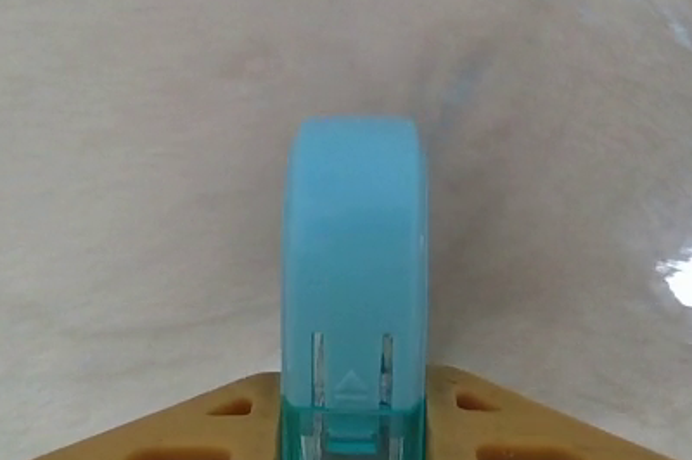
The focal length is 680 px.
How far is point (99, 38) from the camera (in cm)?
11.3
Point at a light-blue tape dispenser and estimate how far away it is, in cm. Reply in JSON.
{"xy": [353, 215], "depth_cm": 7.5}
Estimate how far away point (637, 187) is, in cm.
10.1
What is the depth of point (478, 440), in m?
0.07
